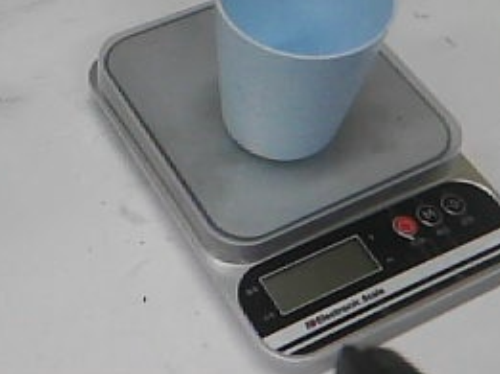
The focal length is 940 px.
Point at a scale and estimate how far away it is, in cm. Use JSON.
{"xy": [338, 248], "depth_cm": 43.3}
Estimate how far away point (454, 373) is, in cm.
42.2
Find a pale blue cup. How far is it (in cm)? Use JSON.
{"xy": [303, 0], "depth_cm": 43.3}
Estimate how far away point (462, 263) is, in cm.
43.2
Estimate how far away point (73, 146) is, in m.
0.49
